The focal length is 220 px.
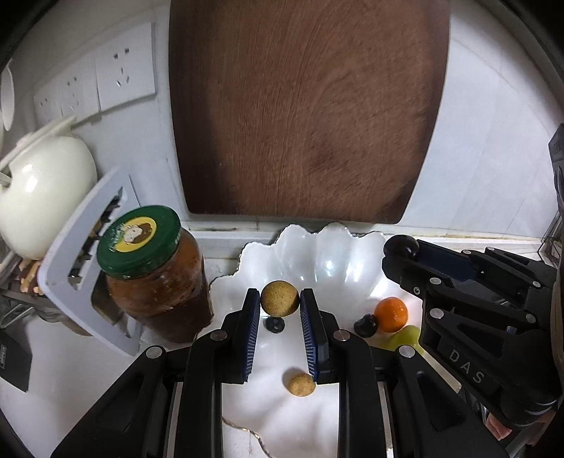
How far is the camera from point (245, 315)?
0.09 metres

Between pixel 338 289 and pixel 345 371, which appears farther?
pixel 338 289

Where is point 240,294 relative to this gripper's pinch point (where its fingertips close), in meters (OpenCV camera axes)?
(-0.042, 0.025, 0.095)

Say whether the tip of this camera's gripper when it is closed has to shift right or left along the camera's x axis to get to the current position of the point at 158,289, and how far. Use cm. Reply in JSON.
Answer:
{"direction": "left", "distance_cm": 9.4}

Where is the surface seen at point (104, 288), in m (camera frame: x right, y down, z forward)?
(-0.174, 0.049, 0.159)

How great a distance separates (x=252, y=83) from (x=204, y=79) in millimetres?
43

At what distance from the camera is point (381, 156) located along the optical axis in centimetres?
19.3

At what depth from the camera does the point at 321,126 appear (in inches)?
6.94

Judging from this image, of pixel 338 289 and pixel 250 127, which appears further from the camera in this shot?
pixel 338 289

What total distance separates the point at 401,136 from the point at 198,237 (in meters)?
0.29

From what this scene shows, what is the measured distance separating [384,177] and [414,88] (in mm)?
105

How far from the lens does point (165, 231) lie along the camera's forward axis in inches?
6.02

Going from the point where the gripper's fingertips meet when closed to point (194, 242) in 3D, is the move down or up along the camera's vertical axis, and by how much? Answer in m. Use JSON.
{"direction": "up", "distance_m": 0.032}

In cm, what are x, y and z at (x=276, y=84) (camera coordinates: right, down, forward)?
(-0.2, -13.1, 15.0)

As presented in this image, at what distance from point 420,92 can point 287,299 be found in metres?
0.22

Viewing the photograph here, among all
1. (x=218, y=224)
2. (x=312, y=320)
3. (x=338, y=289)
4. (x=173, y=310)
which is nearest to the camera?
(x=312, y=320)

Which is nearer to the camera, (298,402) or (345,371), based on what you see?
(345,371)

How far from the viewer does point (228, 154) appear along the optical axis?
19.5 centimetres

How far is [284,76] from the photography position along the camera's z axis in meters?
0.14

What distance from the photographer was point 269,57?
5.22 inches

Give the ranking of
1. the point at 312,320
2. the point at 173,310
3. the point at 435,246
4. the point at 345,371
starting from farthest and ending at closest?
the point at 173,310 → the point at 435,246 → the point at 312,320 → the point at 345,371

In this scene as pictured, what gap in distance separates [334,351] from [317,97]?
18.7 cm

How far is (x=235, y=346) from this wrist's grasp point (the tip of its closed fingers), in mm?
59

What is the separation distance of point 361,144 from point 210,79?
153 mm

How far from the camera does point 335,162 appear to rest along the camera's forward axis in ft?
0.66

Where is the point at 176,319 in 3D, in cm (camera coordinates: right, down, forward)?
(-9.5, 7.4, 17.3)

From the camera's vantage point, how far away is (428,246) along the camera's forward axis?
0.13 metres
